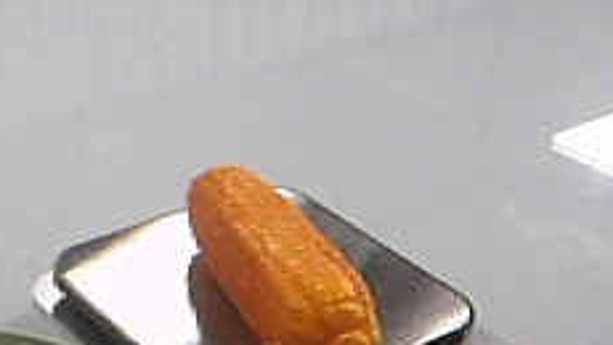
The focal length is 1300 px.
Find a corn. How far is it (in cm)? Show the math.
Pixel: (295, 287)
Edges: (235, 304), (329, 238)
Size in the image = √((329 - 235)² + (304 - 238)²) = 115 px
Real size ≈ 4.4 cm
Distance from the camera = focal length · real size / size in the image = 1300 · 4.4 / 115 = 49.7 cm
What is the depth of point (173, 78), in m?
0.827
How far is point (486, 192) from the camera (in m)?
0.700
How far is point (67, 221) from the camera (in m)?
0.671
